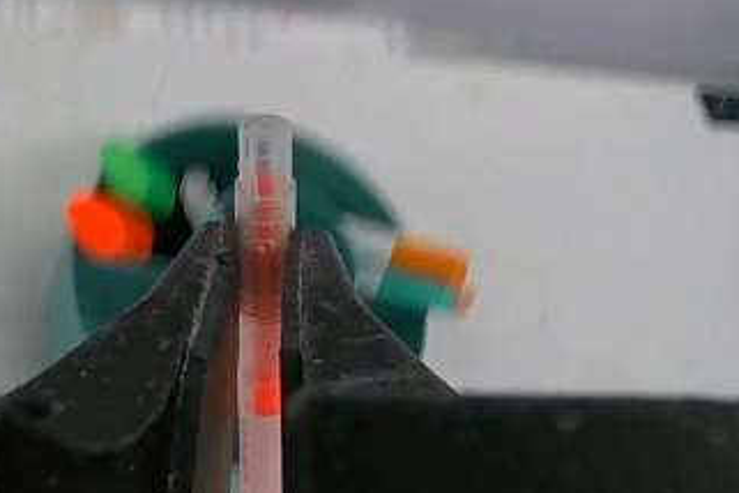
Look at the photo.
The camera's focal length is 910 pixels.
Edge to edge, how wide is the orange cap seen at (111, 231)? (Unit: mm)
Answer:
Around 21 millimeters, I'd say.
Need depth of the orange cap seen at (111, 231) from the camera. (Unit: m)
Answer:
That's 0.323 meters.
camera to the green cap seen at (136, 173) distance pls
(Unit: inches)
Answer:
Approximately 13.2 inches.
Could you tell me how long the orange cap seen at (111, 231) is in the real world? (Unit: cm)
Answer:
Roughly 3.5 centimeters at its longest.
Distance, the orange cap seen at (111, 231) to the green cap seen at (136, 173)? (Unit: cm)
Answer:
The distance is about 2.4 centimeters.
